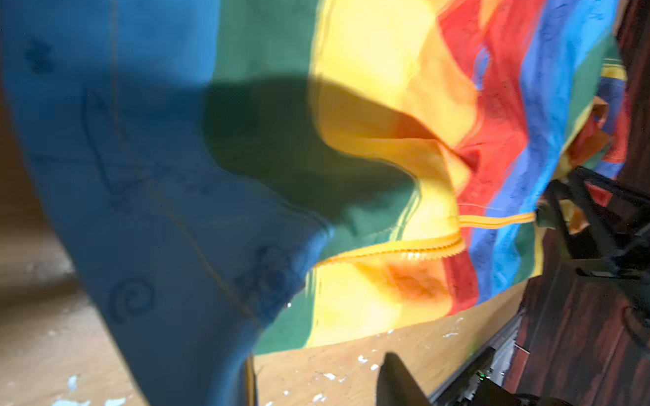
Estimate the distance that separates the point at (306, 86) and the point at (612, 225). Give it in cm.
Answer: approx 33.9 cm
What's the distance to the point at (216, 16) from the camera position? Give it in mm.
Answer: Maybe 85 mm.
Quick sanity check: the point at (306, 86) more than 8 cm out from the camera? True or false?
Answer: True.
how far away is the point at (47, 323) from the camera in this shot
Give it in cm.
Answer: 9.1 cm from the camera.
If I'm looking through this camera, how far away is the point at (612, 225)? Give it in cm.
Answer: I'd estimate 31.8 cm.
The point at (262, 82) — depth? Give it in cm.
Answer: Maybe 10.2 cm.
